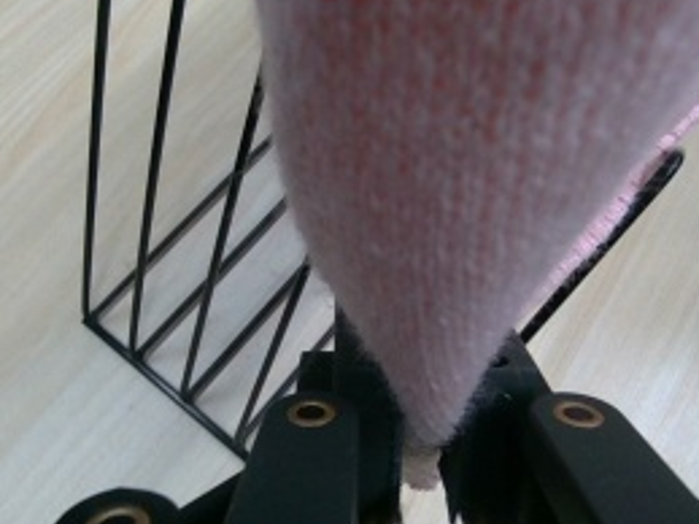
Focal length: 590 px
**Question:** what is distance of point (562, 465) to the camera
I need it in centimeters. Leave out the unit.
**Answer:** 6.4

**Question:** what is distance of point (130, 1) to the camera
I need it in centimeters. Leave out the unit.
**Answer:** 36.7

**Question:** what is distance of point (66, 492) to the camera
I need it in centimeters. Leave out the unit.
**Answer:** 25.1

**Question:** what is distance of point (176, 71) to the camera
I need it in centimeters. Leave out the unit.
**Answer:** 34.6

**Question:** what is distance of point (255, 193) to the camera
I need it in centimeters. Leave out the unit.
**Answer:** 31.5

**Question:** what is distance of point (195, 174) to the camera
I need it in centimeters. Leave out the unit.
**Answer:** 31.9

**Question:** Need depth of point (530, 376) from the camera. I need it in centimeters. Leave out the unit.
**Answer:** 8.4

